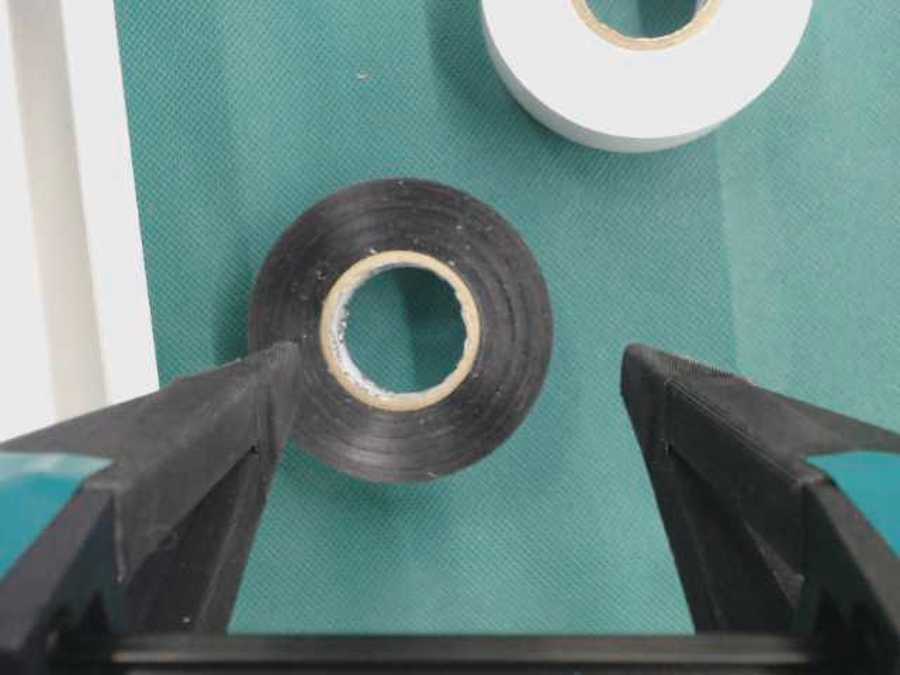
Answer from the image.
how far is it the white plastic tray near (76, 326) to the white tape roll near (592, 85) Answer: 13.8 cm
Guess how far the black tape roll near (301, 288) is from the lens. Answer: 20.6 cm
